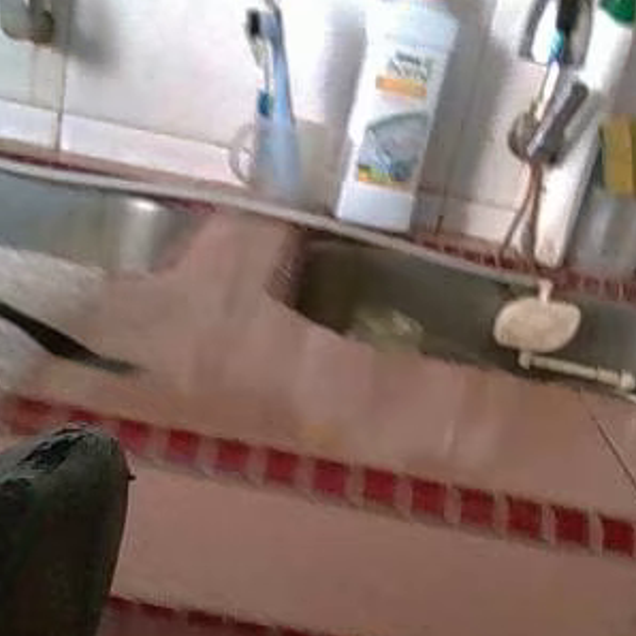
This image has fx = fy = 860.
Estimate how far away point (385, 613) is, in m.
0.35
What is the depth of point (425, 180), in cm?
84.6
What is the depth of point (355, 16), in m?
0.79
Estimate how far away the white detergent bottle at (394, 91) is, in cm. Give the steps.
Real span ~ 7.2 cm
Edge pixels: (358, 82), (437, 102)
Apparent span = sqrt((437 - 358)**2 + (102 - 82)**2) = 81 px
Depth = focal length * real span / apparent span = 860 * 7.2 / 81 = 76.4 cm
